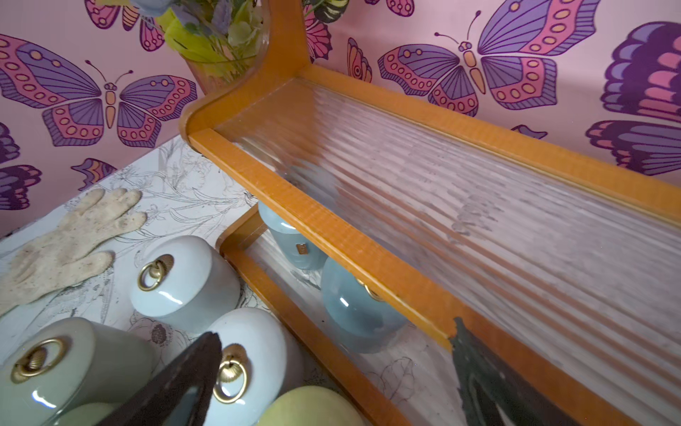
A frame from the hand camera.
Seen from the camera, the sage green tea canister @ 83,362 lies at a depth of 7.3 inches.
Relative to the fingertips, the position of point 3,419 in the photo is lower.
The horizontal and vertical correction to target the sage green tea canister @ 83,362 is 7.7 inches left and 3.8 inches down.
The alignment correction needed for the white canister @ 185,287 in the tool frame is 5.2 inches left and 2.5 inches down.
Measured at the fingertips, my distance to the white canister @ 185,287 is 6.9 inches.
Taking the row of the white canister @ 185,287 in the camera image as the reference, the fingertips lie below it.
